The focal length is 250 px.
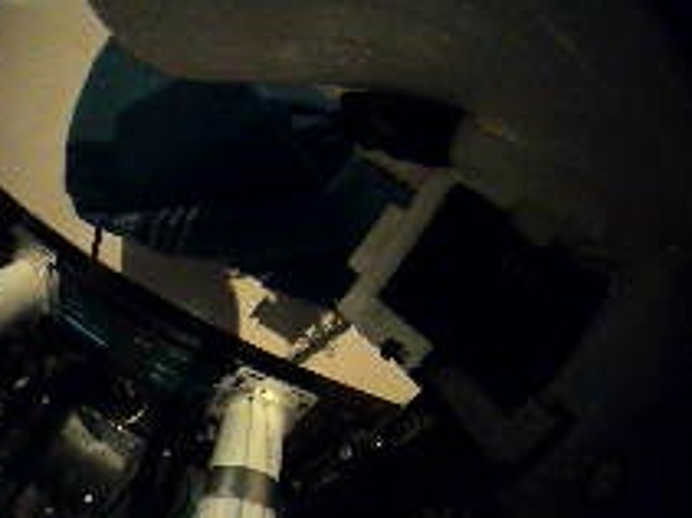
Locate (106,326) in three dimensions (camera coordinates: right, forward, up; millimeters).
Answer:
(-380, 271, -110)

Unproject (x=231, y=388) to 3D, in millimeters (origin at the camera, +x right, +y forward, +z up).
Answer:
(-161, 309, -193)

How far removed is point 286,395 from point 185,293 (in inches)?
8.26

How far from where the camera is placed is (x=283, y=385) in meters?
0.32

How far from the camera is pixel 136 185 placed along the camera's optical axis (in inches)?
3.64

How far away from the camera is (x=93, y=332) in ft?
0.89

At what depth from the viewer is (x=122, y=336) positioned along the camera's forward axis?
279 millimetres

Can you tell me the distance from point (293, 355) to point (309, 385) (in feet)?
0.37

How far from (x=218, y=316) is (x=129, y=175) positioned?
0.583ft

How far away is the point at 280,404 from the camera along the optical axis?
0.32m

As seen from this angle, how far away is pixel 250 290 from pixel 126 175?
0.514 ft

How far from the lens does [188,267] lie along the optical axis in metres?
0.21

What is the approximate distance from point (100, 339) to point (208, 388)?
22.2 cm

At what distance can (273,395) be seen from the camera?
12.53 inches

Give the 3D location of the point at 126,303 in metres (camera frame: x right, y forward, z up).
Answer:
(-0.316, 0.266, -0.065)

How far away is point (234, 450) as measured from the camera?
243 mm

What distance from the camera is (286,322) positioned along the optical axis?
0.790ft

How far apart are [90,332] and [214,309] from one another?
0.31 meters
